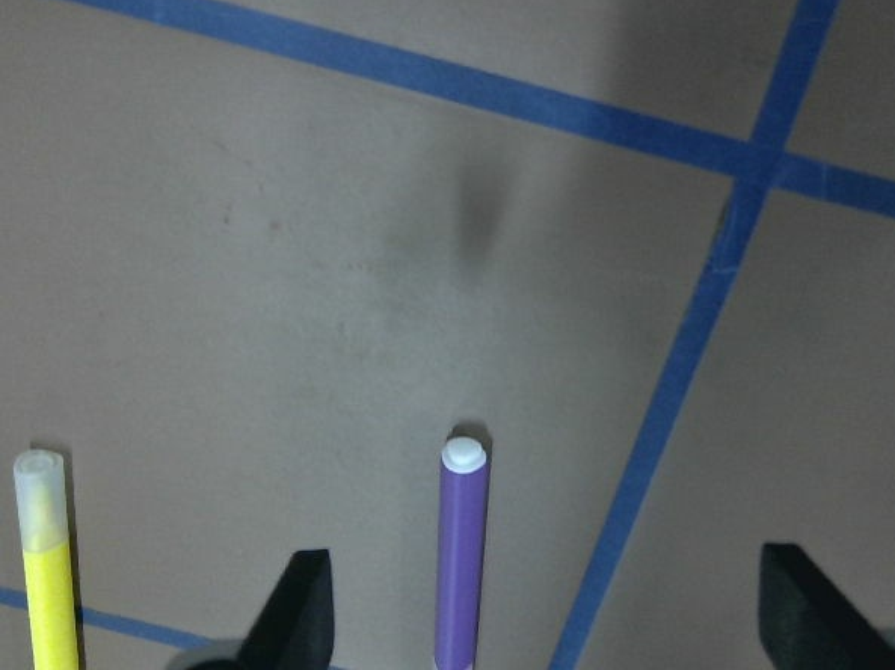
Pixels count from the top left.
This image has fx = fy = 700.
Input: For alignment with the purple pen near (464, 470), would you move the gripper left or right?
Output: left
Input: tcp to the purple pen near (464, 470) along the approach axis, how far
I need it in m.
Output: 0.066 m
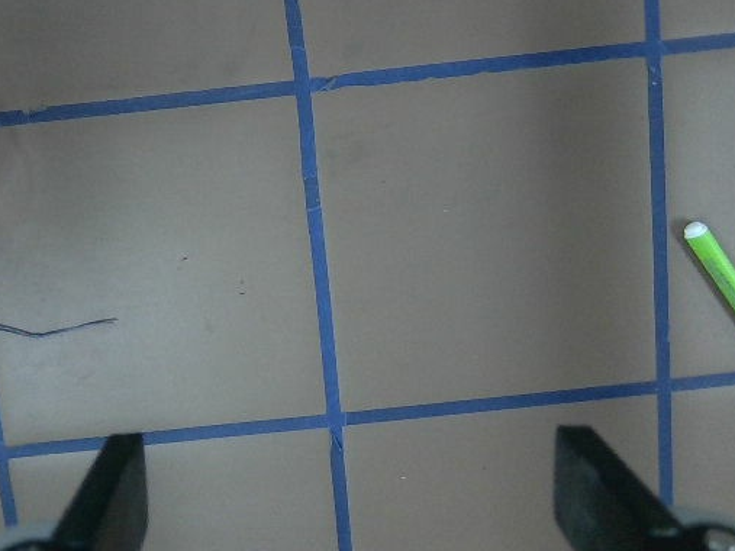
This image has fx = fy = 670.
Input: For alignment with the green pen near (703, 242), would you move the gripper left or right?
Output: right
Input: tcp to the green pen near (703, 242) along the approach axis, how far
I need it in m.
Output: 0.299 m
